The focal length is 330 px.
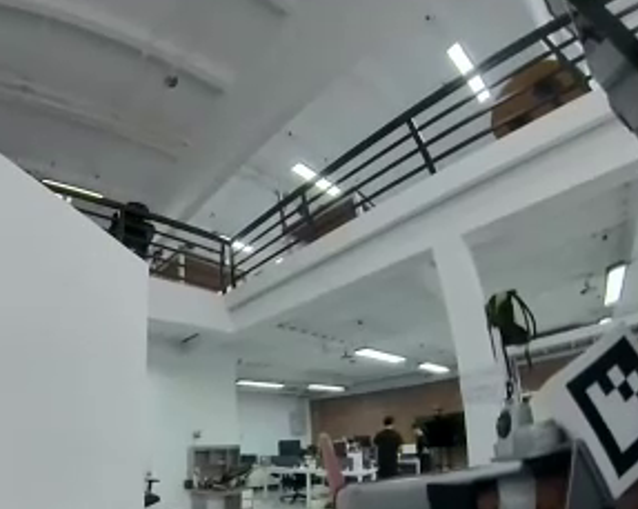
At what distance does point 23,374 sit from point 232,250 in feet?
11.505

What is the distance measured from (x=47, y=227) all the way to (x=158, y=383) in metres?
3.086

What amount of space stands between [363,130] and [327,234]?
11.141ft

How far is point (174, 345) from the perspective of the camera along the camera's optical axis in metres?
4.066

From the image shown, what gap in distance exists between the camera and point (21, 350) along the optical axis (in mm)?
879

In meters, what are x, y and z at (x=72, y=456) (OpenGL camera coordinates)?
(-0.873, -0.734, -0.852)

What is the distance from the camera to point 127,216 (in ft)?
10.745

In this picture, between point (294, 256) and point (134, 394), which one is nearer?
point (134, 394)

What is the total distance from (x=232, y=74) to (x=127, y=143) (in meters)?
1.997

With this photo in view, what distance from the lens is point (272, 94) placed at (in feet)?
15.599

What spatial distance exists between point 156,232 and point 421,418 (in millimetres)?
5536

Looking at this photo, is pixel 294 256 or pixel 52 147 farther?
pixel 52 147

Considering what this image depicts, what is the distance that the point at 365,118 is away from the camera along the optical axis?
5.790m

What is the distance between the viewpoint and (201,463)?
3587mm

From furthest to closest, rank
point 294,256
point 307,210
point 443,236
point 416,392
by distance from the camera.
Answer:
1. point 416,392
2. point 307,210
3. point 294,256
4. point 443,236

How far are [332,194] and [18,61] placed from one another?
4.528 metres

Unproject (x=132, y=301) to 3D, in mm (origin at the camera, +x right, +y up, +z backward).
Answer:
(-841, -185, -1384)

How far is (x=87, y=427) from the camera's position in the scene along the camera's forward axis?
37.65 inches

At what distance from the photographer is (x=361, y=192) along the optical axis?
3.897m

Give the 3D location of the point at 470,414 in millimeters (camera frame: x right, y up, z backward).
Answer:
(998, -907, -2038)

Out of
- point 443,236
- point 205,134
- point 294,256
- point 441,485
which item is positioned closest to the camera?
point 441,485

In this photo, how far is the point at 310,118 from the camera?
5634 millimetres
